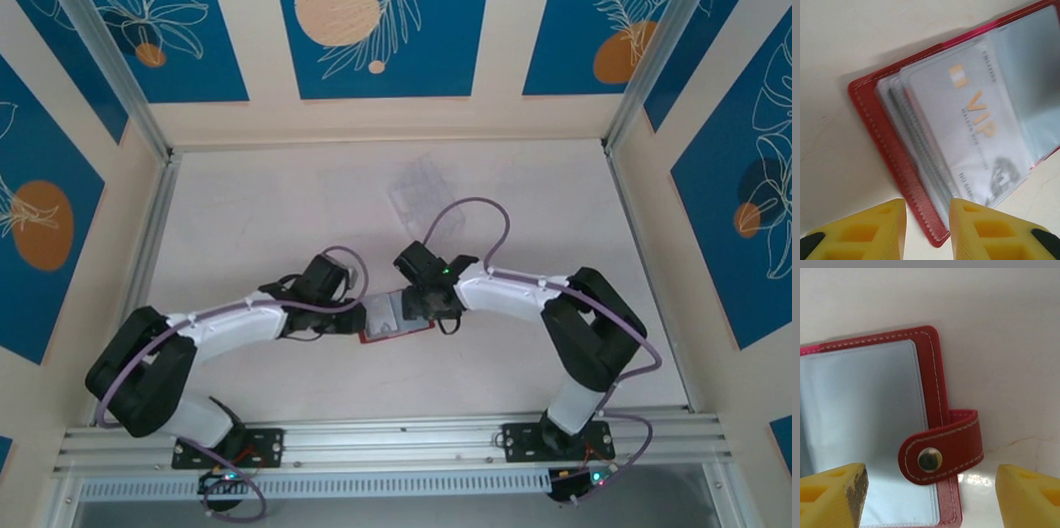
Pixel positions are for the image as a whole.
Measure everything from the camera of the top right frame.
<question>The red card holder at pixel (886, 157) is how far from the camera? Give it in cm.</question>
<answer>11.4 cm.</answer>
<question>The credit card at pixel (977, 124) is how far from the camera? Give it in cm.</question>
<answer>12.7 cm.</answer>
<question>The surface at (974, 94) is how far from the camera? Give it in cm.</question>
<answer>12.4 cm.</answer>
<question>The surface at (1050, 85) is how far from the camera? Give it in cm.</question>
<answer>16.1 cm.</answer>
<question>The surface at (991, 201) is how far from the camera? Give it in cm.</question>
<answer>13.6 cm.</answer>
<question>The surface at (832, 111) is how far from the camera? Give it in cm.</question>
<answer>10.2 cm.</answer>
